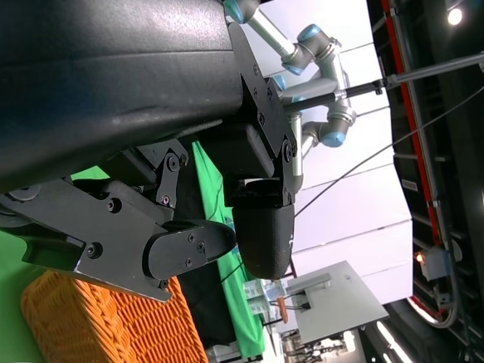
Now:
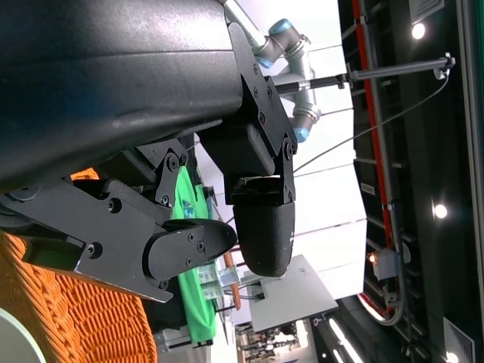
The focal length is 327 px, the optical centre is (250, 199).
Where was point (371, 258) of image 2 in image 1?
[418, 258]
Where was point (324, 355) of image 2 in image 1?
[373, 360]
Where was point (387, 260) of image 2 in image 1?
[436, 259]
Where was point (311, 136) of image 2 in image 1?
[348, 140]
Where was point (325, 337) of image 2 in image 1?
[374, 341]
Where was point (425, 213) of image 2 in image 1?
[475, 207]
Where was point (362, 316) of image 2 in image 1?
[412, 318]
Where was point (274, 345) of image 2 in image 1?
[321, 350]
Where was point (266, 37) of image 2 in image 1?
[295, 45]
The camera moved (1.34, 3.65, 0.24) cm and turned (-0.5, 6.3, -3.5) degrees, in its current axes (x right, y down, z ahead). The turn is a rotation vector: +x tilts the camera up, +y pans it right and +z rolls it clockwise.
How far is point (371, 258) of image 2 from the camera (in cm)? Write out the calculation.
Match in image 1: (418, 258)
Lens distortion: small
Corrected for the turn = (418, 258) rotated by (0.5, -6.3, 3.5) degrees = (371, 261)
Shift in y = 261 − 258 = 3 px, too small to triangulate
Depth ≈ 445.0 cm
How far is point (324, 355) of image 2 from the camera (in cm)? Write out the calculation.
Match in image 1: (373, 360)
Lens distortion: small
Corrected for the turn = (373, 360) rotated by (0.5, -6.3, 3.5) degrees = (324, 357)
Shift in y = 357 − 355 = 2 px, too small to triangulate
Depth ≈ 475.6 cm
